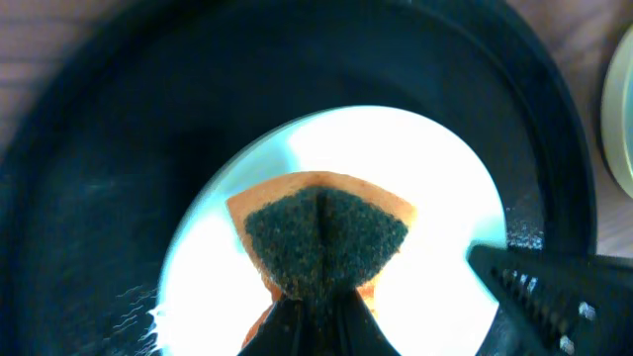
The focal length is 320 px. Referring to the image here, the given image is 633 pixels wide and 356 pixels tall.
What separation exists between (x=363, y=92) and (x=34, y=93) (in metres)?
0.150

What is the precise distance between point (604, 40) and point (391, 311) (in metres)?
0.267

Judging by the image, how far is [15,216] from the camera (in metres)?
0.127

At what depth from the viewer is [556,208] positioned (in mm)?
240

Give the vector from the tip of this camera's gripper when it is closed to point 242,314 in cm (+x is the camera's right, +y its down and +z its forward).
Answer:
(-3.8, 3.4, 6.5)

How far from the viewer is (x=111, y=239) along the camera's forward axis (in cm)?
14.1

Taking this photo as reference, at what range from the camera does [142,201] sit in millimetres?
145

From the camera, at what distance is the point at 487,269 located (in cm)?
18.2

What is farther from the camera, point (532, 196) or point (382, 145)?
point (532, 196)

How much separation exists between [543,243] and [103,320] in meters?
0.287

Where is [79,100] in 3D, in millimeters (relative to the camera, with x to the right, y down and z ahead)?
(-101, -33, 133)

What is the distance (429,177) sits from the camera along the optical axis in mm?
198

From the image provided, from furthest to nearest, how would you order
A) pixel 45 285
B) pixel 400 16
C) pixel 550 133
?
pixel 550 133 > pixel 400 16 > pixel 45 285

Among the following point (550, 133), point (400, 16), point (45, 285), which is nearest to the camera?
point (45, 285)

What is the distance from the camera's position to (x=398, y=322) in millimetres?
193

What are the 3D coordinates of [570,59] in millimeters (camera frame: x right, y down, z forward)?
(188, -90, 239)

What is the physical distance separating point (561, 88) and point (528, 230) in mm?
106

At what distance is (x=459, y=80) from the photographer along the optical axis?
20.1 cm

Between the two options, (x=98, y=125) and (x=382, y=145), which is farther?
(x=382, y=145)

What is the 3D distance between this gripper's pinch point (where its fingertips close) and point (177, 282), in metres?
0.085

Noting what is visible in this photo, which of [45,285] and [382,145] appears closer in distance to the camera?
[45,285]

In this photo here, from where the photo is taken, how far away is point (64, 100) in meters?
0.132

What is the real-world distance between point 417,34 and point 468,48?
0.039 m

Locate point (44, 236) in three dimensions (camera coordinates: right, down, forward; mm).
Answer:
(-114, 24, 132)

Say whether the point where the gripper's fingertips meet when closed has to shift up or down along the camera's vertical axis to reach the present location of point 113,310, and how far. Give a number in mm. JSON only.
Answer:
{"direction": "down", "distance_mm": 26}

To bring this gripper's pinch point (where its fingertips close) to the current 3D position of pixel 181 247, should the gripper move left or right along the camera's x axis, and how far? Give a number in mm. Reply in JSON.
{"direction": "left", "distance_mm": 64}

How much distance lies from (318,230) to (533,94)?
0.710 feet
